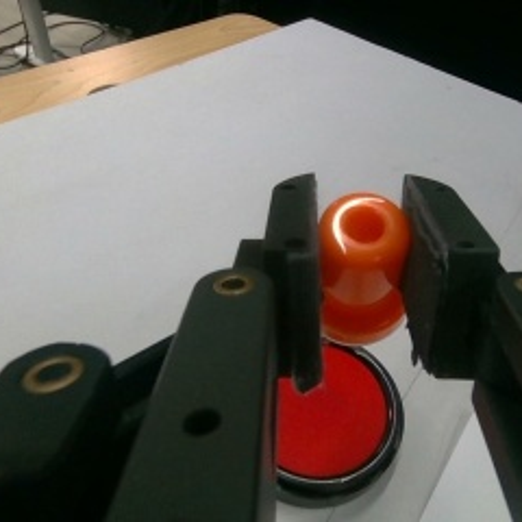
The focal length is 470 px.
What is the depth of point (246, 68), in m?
0.403
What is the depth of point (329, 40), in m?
0.481
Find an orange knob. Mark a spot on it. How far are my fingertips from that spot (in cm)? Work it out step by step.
Where the fingertips would meet: pixel (347, 240), depth ≈ 10.8 cm
Orange knob: pixel (362, 222), depth ≈ 9.9 cm
Forward = object depth - fingertip depth = 9.9 - 10.8 = -0.9 cm
Right of the fingertips ≈ 0.3 cm
Down from the fingertips ≈ -0.3 cm
Straight-line distance = √(forward² + right² + down²) = √((-0.9)² + 0.3² + (-0.3)²) = 1.0 cm
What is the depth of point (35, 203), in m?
0.250
